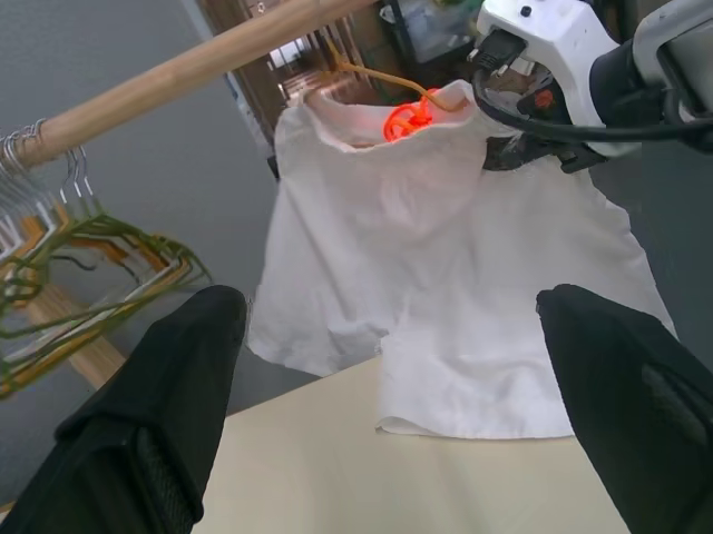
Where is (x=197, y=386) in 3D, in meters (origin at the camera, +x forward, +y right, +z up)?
(0.071, -0.025, -0.019)

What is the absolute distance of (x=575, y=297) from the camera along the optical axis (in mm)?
89

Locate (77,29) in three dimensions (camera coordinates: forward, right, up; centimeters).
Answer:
(50.0, -31.9, 27.5)

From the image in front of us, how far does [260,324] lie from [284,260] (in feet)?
0.26

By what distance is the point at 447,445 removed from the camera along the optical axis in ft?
1.07

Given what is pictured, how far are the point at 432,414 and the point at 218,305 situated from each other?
0.993 ft

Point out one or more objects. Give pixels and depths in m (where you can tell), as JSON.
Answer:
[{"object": "wire hanger", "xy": [396, 79]}, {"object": "shorts", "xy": [446, 278], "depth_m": 0.437}, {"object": "rail", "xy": [191, 68]}]

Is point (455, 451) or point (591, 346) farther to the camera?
point (455, 451)

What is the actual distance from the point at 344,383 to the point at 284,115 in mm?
260

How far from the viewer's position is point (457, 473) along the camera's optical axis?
30.5 cm

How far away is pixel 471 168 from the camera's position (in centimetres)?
38.0

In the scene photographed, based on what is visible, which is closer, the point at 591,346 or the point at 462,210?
the point at 591,346

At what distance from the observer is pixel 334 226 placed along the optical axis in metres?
0.46

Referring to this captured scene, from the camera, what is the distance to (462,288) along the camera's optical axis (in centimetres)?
42.6

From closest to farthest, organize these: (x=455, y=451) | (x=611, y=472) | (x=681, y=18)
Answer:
1. (x=611, y=472)
2. (x=681, y=18)
3. (x=455, y=451)

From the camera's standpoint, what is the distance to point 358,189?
43.2 centimetres

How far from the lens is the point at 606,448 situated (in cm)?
7.7

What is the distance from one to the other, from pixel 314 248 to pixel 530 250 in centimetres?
21.1
